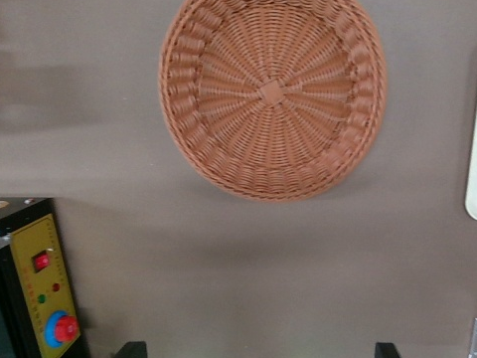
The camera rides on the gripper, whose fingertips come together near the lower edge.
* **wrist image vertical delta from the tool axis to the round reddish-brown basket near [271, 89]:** 17.7 cm up
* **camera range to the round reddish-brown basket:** 53.6 cm
